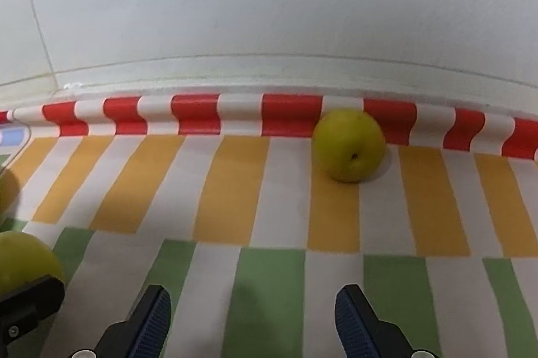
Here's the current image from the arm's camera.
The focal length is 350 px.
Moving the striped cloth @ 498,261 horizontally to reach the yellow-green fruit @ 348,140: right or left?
Left

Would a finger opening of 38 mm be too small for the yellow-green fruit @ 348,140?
Yes

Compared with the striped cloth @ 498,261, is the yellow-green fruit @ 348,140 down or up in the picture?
Up

